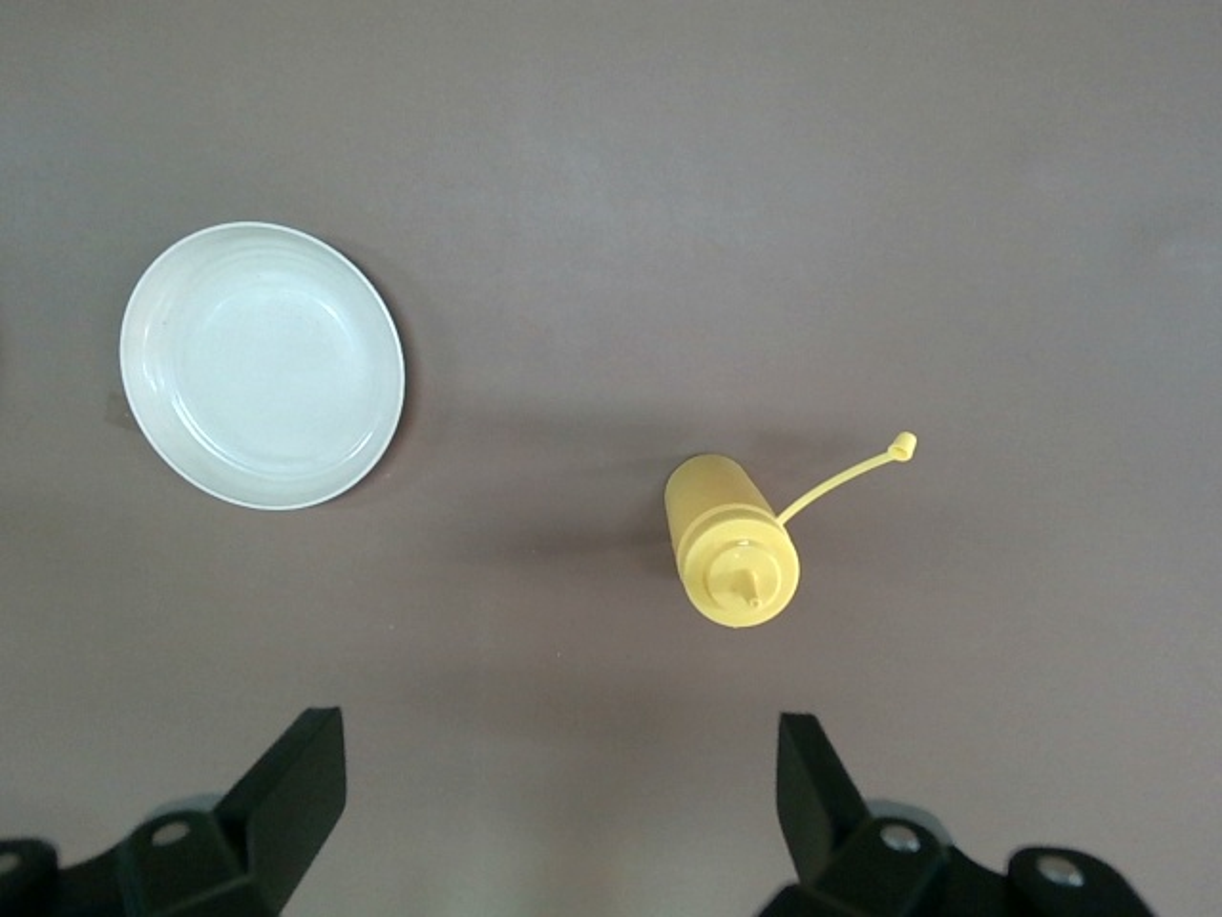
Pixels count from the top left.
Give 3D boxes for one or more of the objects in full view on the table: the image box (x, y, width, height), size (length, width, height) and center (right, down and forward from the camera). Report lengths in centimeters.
- yellow squeeze bottle: [664, 432, 252, 197]; [13.7, 6.3, 18.3]; [10.4, 2.7, 45.2] cm
- white plate: [120, 222, 285, 288]; [19.4, 19.2, 2.0]; [-24.4, -6.3, 52.4] cm

